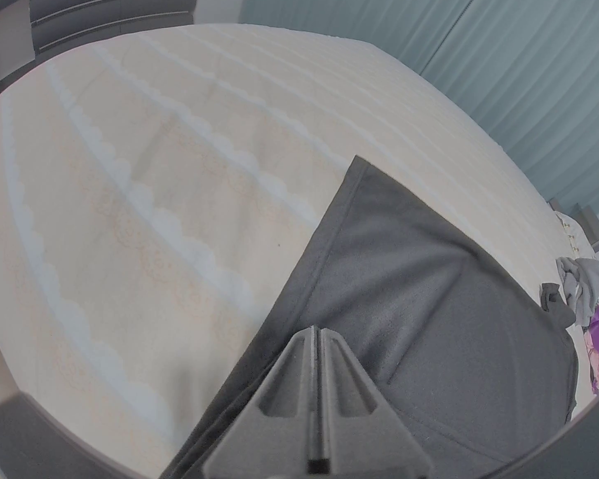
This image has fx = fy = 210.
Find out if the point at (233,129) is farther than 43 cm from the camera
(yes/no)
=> no
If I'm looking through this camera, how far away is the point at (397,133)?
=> 28 cm
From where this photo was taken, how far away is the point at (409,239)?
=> 17 cm
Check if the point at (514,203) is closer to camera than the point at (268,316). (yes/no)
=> no
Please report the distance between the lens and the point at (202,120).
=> 17 cm
